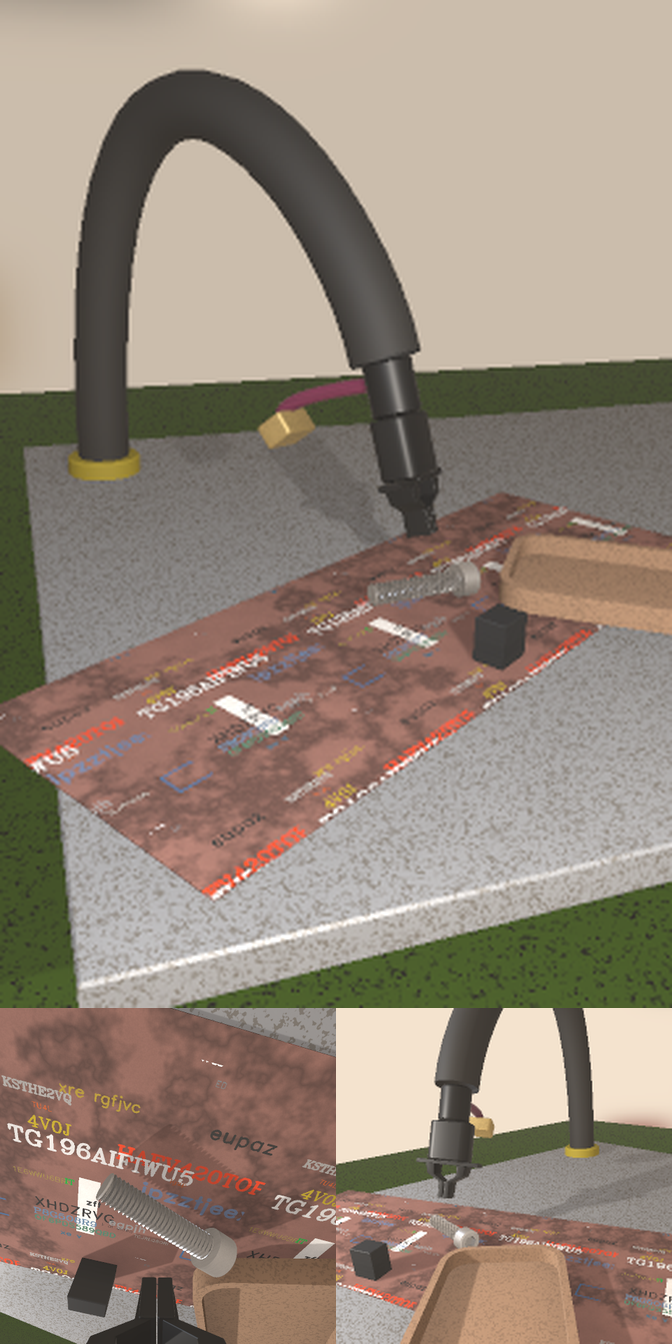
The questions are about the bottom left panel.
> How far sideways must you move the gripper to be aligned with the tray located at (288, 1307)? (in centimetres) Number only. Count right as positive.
12.8
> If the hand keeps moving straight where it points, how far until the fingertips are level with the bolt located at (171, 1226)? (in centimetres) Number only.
4.1
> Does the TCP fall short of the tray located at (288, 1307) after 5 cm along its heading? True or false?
True.
